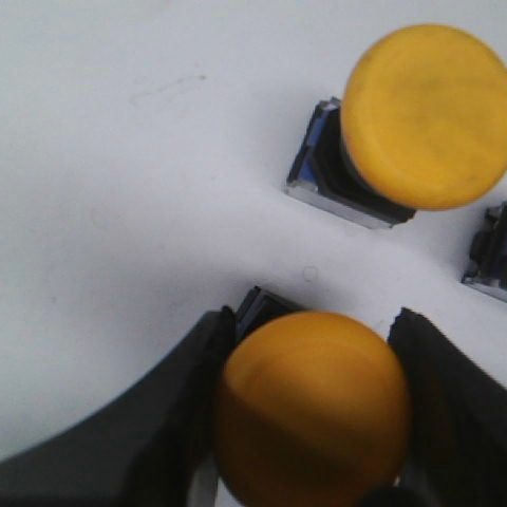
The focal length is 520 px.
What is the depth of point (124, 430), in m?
0.072
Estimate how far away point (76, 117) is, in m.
0.163
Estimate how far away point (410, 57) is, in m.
0.104
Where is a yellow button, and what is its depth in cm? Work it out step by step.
Position in the image: (431, 108)
Edge pixels: (430, 24), (430, 208)
Apparent size = 208 − 24 = 184 px
Real size ≈ 3.7 cm
Distance from the camera = focal length × real size / apparent size = 520 × 3.7 / 184 = 10.5 cm
